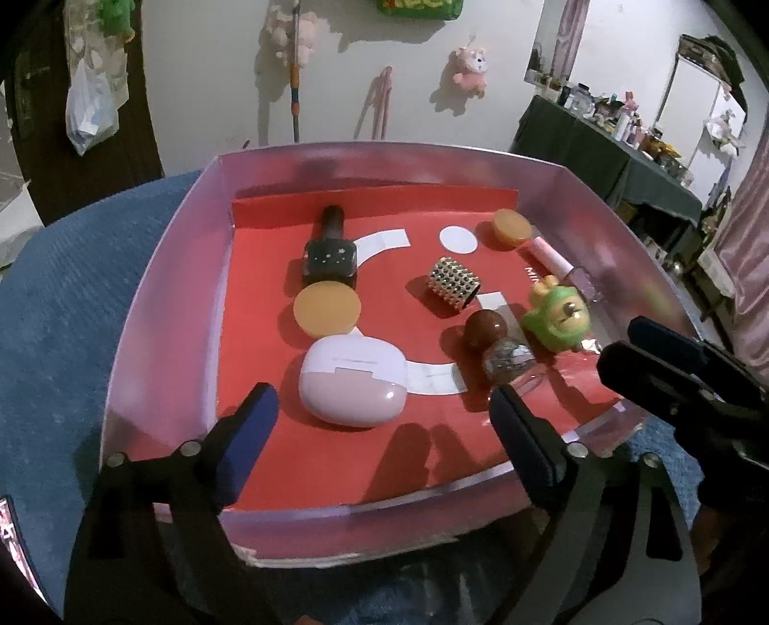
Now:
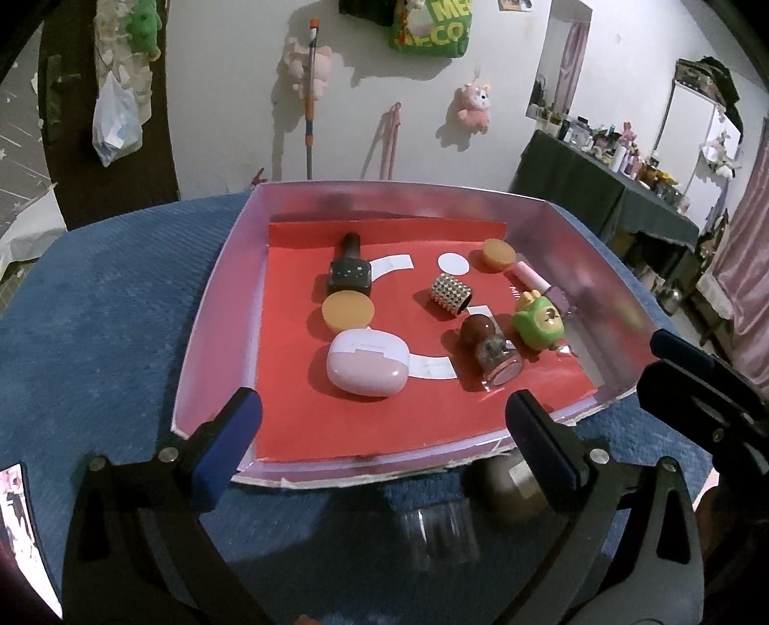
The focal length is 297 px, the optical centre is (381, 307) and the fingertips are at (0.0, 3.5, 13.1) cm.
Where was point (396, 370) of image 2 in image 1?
[389, 392]
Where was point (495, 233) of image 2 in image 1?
[506, 203]
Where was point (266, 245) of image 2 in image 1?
[232, 226]
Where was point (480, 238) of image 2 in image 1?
[489, 208]
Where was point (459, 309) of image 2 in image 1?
[464, 303]
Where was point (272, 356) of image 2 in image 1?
[236, 369]
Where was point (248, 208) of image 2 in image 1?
[204, 183]
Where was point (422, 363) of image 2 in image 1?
[423, 372]
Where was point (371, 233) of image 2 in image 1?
[358, 205]
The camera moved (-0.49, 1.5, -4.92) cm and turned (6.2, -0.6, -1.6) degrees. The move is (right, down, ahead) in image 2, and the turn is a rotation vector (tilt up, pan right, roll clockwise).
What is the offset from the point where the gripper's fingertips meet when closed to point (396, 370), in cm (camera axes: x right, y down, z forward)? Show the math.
In image 1: (389, 392)
Lens distortion: small
With the camera's turn undone = (389, 392) rotated by (-6.2, 0.6, 1.6) degrees = (390, 428)
Parallax in y = 428 - 370 = 58 px
Pixels from centre = 428 - 307 = 121 px
Depth = (focal length · move down - pixels from centre · move ahead) / parallax = (297 · 1.5 - 121 · (-4.92)) / 58 = (445.5 - (-595.32)) / 58 = 1040.82 / 58 = 17.9 cm
Right of the camera = (x - centre x) · depth / focal length = (396 - 381) · 17.9 / 297 = 0.9 cm
Down from the camera = (y - centre y) · depth / focal length = (370 - 307) · 17.9 / 297 = 3.8 cm
Offset = (right, down, depth) - fingertips = (0.9, 3.8, 17.9) - (0.0, 3.5, 13.1) = (0.9, 0.3, 4.8) cm
Is that point where the fingertips would close? no
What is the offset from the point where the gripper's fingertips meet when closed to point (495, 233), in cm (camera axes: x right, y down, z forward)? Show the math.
In image 1: (506, 203)
Lens distortion: too large to triangulate
Depth ≈ 31.1 cm
Right of the camera ≈ 12.8 cm
Down from the camera ≈ -8.3 cm
Offset = (right, down, depth) - fingertips = (12.8, -8.3, 31.1) - (0.0, 3.5, 13.1) = (12.8, -11.8, 18.0) cm
Is that point where the fingertips would close? no
